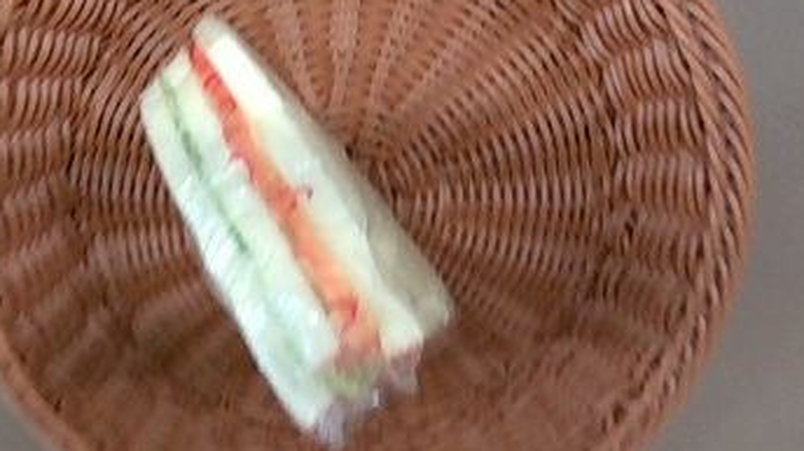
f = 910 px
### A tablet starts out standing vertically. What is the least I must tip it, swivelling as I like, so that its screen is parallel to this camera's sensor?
75 deg

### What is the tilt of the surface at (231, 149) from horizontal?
44 deg

